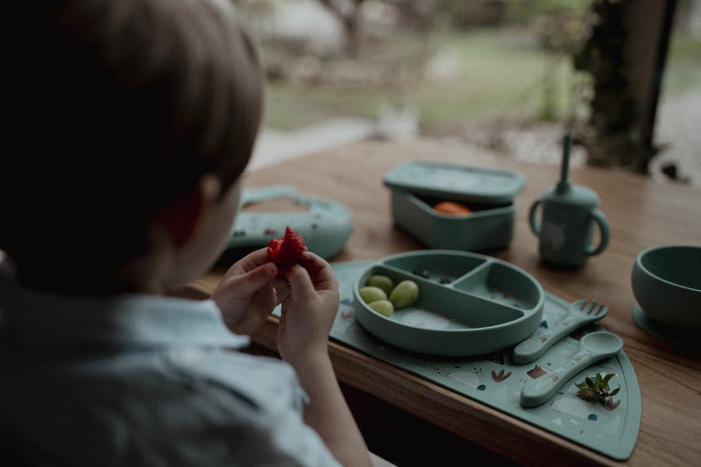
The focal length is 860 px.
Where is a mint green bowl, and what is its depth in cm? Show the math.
Pixel: (455, 304)
Opposite edges: (353, 300), (542, 306)
Size in the image = sqrt((542 - 353)**2 + (306 - 300)**2) = 189 px
Physical size ~ 19.3 cm
Depth = focal length * physical size / size in the image = 860 * 19.3 / 189 = 87.8 cm
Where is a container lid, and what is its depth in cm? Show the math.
Pixel: (455, 181)
Opposite edges: (385, 174), (521, 188)
Size in the image = sqrt((521 - 385)**2 + (188 - 174)**2) = 137 px
Physical size ~ 17.6 cm
Depth = focal length * physical size / size in the image = 860 * 17.6 / 137 = 110.5 cm
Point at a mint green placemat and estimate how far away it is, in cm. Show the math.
Pixel: (512, 377)
Opposite edges: (278, 311), (638, 421)
Size in the image = sqrt((638 - 278)**2 + (421 - 311)**2) = 376 px
Physical size ~ 33.9 cm
Depth = focal length * physical size / size in the image = 860 * 33.9 / 376 = 77.5 cm
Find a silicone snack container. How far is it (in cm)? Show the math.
Pixel: (462, 190)
Opposite edges: (385, 183), (514, 213)
Size in the image = sqrt((514 - 385)**2 + (213 - 183)**2) = 132 px
Physical size ~ 16.4 cm
Depth = focal length * physical size / size in the image = 860 * 16.4 / 132 = 106.8 cm
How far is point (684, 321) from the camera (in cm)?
81.7
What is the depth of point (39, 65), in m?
0.58
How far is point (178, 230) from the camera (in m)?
0.63
